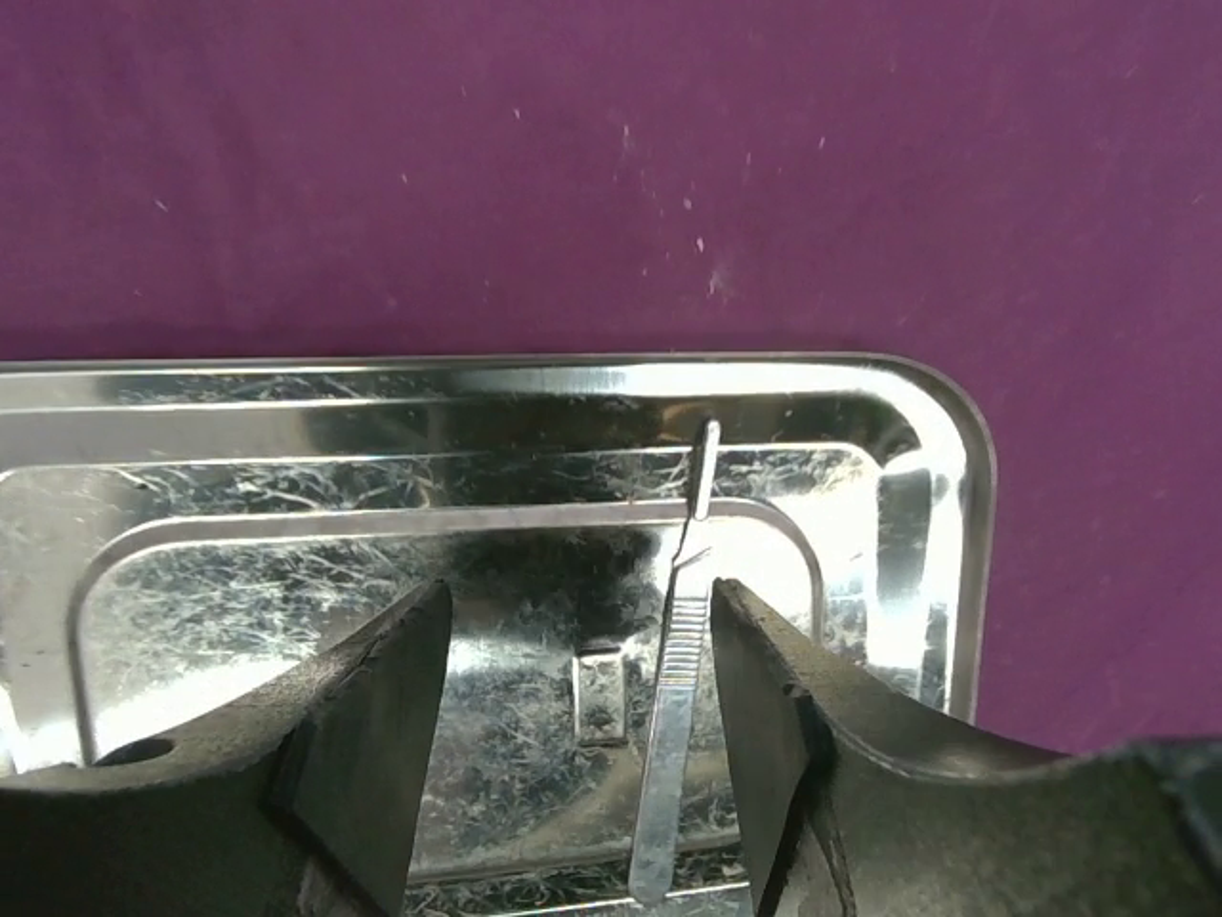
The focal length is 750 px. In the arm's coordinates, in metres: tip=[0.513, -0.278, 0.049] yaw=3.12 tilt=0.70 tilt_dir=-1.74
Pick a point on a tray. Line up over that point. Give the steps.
Tray: pixel (210, 516)
Going straight down, the gripper lands at: (572, 554)
Error right in the image ≈ -0.077 m
Error up in the image ≈ 0.010 m
Image right, in the arm's axes = (cos(yaw), sin(yaw)) = (cos(3.12), sin(3.12)) = (-1.000, 0.022)
Image up, in the arm's axes = (-sin(yaw), cos(yaw)) = (-0.022, -1.000)
Move = error right × image right + error up × image up = -0.077 × (-1.000, 0.022) + 0.010 × (-0.022, -1.000) = (0.077, -0.012) m
New position = tip + move = (0.513, -0.278) + (0.077, -0.012) = (0.590, -0.290) m
Distance to move = √(0.077² + (-0.012)²) = 0.078 m
Lined up before the move (within 0.02 m)? 0.078 ≥ 0.02, so no
